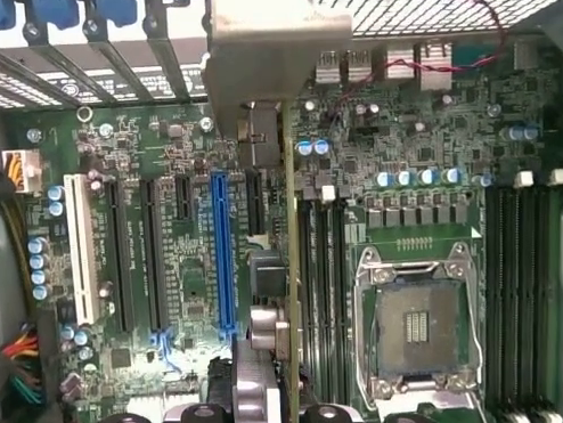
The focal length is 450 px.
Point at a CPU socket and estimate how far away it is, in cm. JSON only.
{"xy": [416, 325], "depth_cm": 27.5}
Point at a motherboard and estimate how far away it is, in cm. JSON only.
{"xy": [179, 186], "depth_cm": 25.5}
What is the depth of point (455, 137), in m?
0.265
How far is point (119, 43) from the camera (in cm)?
15.8
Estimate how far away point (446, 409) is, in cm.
27.9
